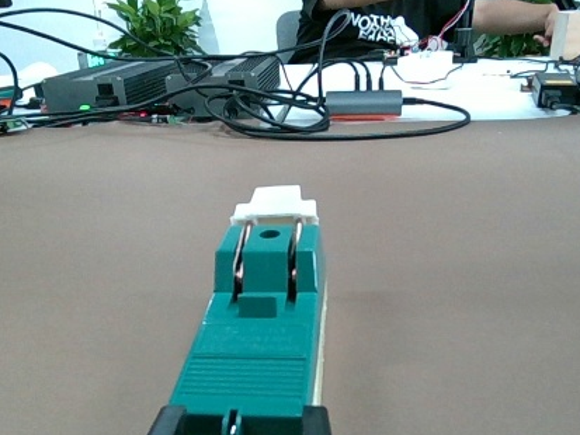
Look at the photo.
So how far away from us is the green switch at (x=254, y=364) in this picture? around 6.9 in
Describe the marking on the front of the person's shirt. white lettering
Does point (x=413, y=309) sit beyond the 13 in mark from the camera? no
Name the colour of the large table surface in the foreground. brown
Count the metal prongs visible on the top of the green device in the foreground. two
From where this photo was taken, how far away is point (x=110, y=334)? around 9.9 in
